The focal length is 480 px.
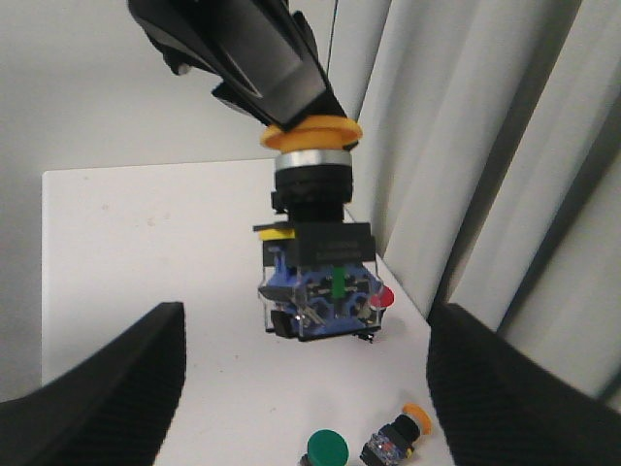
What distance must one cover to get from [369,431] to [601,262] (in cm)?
30.1

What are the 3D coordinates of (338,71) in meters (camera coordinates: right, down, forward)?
(0.051, -0.250, 0.798)

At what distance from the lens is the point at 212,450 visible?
0.496 metres

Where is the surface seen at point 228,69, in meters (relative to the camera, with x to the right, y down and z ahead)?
(-0.027, -0.053, 0.166)

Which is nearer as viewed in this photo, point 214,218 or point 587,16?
point 587,16

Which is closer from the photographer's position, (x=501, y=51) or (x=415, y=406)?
(x=501, y=51)

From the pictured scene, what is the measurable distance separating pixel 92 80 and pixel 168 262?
0.301 metres

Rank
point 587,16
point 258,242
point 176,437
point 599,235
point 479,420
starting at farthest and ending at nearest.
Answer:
point 258,242 → point 176,437 → point 599,235 → point 587,16 → point 479,420

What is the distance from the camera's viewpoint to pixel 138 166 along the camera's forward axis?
85.2 centimetres

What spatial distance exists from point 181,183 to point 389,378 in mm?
476

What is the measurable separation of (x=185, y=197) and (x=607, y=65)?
0.621 metres

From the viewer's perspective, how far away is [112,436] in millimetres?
75

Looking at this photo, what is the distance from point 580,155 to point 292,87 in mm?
350

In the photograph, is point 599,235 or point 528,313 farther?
point 528,313

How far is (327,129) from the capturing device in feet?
0.602

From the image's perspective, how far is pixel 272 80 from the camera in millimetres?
175

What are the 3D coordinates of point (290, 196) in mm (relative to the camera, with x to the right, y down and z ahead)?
(-7, -10, 188)

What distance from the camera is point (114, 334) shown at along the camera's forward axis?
58.3 cm

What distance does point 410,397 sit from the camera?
0.590m

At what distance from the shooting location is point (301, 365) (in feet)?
1.953

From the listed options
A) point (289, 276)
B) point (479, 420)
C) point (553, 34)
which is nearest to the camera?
point (479, 420)

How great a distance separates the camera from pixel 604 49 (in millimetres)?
381

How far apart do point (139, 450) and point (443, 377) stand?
0.210ft
